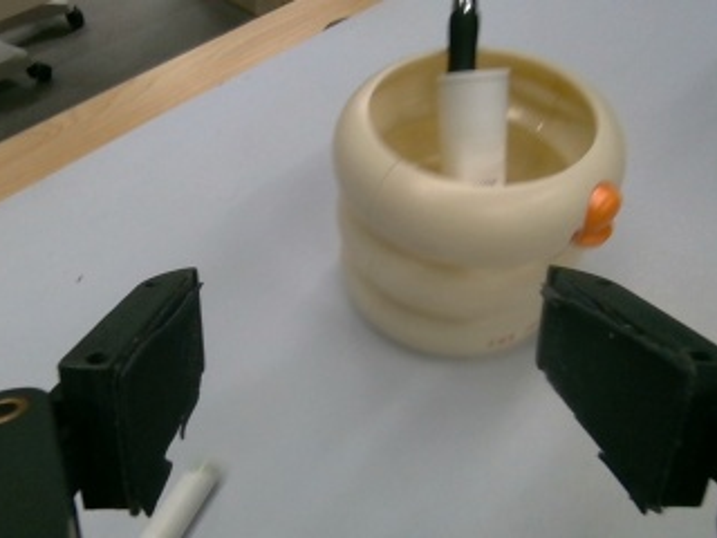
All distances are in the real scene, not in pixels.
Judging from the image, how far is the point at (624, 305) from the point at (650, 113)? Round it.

~12 in

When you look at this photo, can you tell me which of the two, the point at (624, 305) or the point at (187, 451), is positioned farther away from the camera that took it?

the point at (187, 451)

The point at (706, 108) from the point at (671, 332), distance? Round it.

~13 in

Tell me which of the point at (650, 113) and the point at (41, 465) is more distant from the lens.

the point at (650, 113)

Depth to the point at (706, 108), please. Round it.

~13 in

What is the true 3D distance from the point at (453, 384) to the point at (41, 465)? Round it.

~7 in

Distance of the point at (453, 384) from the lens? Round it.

~9 in

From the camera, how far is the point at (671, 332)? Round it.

~3 in

